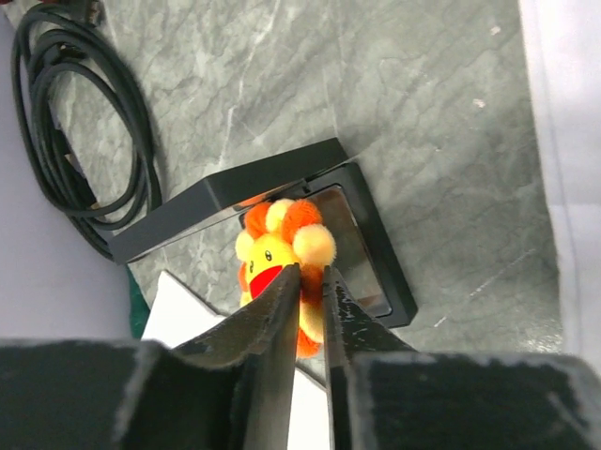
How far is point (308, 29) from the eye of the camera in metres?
0.162

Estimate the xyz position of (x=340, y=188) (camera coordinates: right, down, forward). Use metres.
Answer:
(0.016, -0.015, 0.163)

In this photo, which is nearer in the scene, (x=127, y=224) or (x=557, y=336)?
(x=557, y=336)

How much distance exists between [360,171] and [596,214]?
0.083 m

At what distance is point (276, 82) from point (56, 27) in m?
0.187

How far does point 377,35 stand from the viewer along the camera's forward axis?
0.145m

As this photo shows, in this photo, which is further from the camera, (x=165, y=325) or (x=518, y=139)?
(x=165, y=325)

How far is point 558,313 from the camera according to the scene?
13.1 centimetres

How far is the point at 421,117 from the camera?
14.3 cm

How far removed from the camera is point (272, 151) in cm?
18.9

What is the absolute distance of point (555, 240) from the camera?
123mm

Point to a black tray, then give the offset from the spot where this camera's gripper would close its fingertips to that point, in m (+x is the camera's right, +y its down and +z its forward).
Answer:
(213, 202), offset (-0.028, -0.025, -0.035)

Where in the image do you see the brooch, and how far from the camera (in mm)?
(274, 253), 153 mm

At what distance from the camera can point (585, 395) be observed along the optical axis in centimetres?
3.0

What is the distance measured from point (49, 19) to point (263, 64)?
0.164 m

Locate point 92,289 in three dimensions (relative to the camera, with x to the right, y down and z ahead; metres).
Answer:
(-0.156, 0.048, 0.315)

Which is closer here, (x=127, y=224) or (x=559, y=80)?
(x=559, y=80)

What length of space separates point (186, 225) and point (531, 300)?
4.65 inches

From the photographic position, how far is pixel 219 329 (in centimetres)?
8.7
